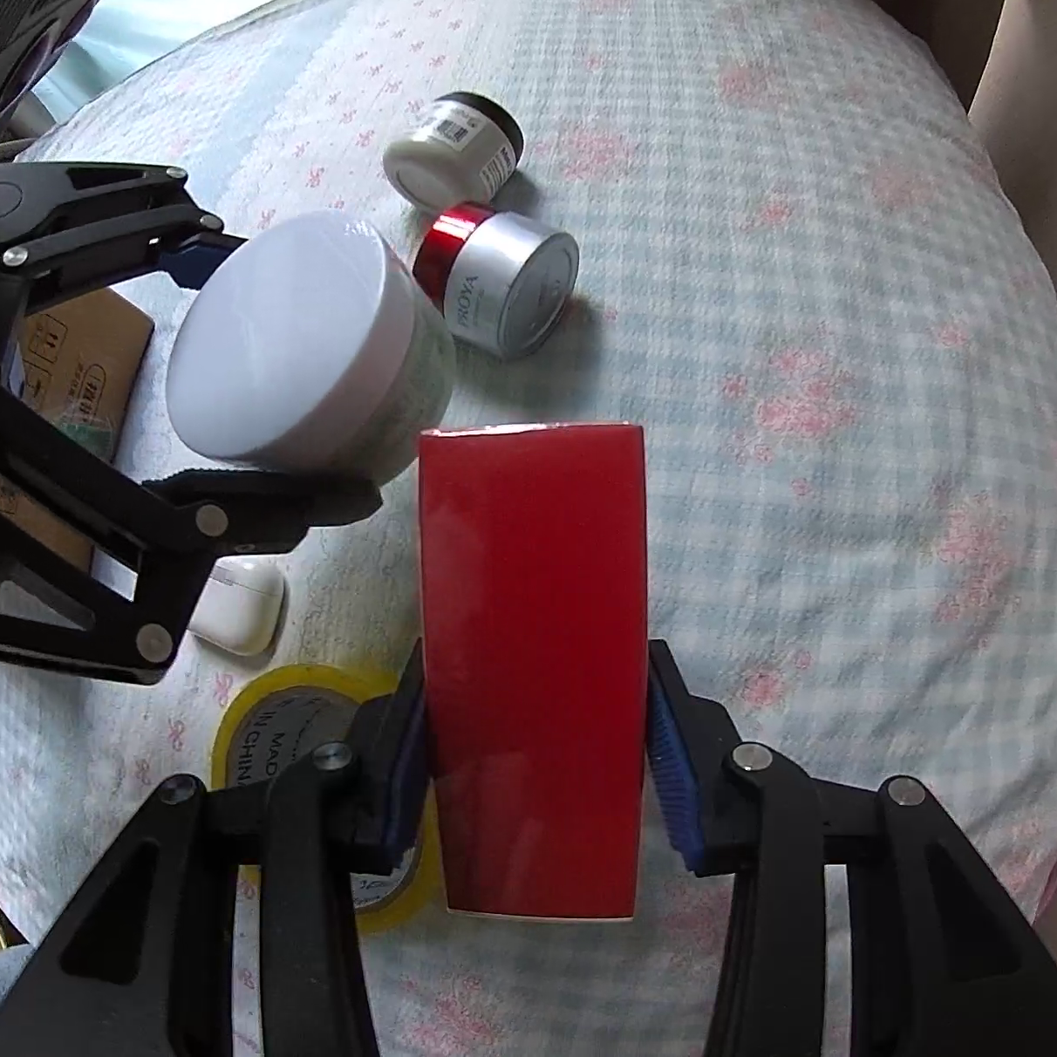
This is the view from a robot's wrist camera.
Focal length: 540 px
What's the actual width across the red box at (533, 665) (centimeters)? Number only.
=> 4.1
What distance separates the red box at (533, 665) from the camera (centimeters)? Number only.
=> 9.5
